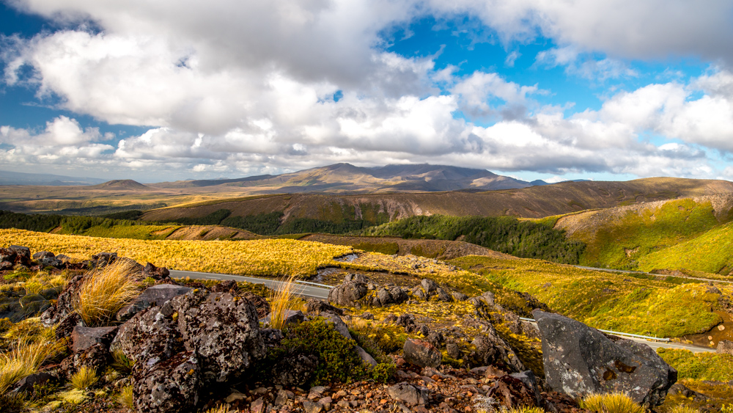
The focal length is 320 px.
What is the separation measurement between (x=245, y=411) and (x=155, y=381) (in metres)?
1.49

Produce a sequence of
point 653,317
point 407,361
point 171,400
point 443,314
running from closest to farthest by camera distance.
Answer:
point 171,400 → point 407,361 → point 443,314 → point 653,317

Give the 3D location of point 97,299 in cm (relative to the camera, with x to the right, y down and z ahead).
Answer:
(-638, 221, 758)

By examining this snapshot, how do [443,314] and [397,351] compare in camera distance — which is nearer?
[397,351]

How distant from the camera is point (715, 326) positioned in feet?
59.7

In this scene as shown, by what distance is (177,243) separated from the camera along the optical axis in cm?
3036

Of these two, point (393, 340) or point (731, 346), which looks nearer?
point (393, 340)

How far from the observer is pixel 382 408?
575 centimetres

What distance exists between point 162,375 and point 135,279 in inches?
238

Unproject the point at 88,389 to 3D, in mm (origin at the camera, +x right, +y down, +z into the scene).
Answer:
(-4982, 3269, 5711)

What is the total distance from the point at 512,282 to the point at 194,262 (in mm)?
37804

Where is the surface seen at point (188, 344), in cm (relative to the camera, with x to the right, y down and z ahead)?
(-319, 247, 571)

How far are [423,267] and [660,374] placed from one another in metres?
23.0

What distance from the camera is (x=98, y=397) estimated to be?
557 centimetres

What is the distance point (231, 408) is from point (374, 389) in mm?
2632

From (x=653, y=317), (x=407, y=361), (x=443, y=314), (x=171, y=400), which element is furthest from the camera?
(x=653, y=317)

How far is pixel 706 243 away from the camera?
221 ft

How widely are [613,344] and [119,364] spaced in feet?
36.4

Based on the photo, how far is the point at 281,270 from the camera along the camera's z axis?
71.5 ft

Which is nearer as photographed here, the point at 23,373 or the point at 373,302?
the point at 23,373

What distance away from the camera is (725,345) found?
14445 millimetres

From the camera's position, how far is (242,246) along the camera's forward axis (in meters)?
30.8

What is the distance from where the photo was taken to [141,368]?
5.39 m
